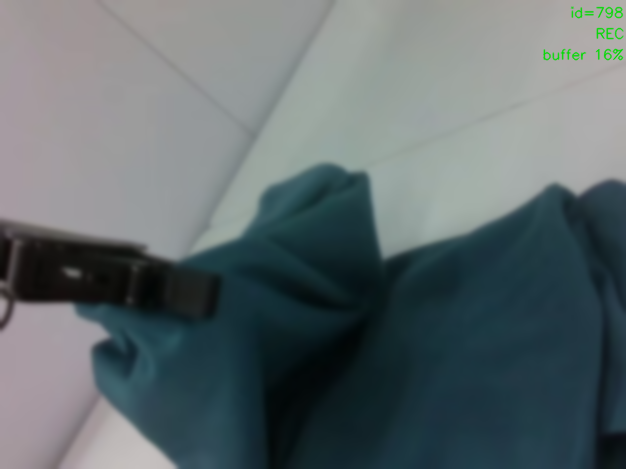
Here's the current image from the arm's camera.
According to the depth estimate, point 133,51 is 97 centimeters from the camera.
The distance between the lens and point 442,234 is 45 centimeters.
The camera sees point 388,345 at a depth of 39 centimeters.
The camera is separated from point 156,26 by 100 centimeters.
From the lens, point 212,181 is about 101 centimeters away.
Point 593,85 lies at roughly 42 centimeters from the camera.
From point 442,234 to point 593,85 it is 15 centimeters.
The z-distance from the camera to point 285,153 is 88 centimeters.
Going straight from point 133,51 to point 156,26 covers 7 centimeters.
